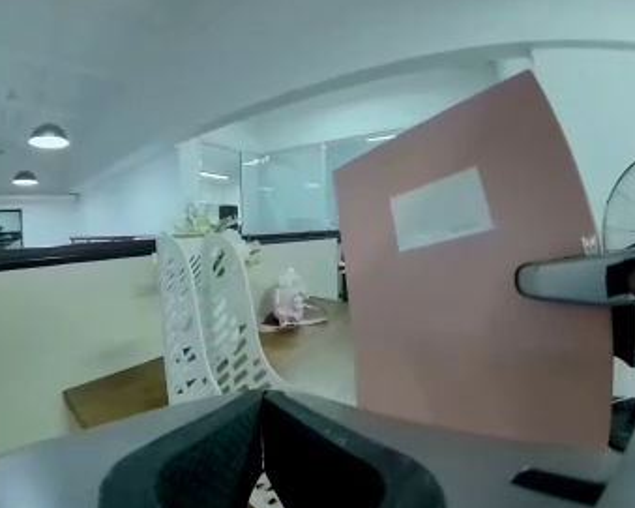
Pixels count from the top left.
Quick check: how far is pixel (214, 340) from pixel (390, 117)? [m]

3.954 m

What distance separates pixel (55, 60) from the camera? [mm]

1988 mm

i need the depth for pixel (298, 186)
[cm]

425.9 cm

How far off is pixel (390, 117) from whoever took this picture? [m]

3.589 m

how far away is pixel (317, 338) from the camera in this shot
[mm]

787 mm

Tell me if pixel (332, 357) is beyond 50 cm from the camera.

Yes

